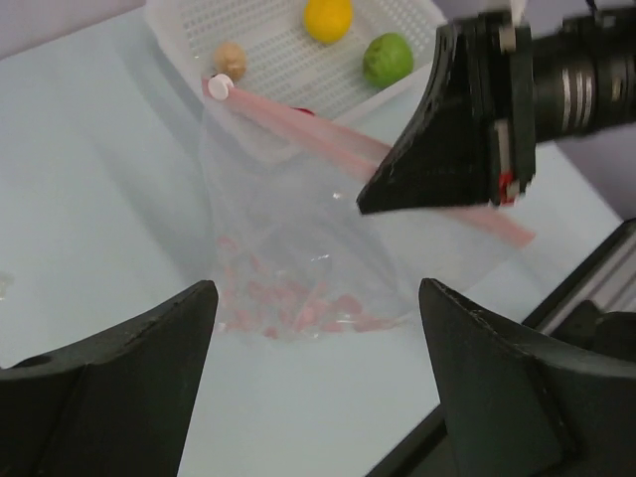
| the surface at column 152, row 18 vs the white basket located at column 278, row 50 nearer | The surface at column 152, row 18. |
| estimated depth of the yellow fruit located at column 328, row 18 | 0.562 meters. |
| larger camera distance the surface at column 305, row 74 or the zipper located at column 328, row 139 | The surface at column 305, row 74. |
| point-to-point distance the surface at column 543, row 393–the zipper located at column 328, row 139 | 0.216 meters. |
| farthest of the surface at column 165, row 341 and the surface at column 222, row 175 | The surface at column 222, row 175. |
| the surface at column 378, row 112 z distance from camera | 0.583 meters. |
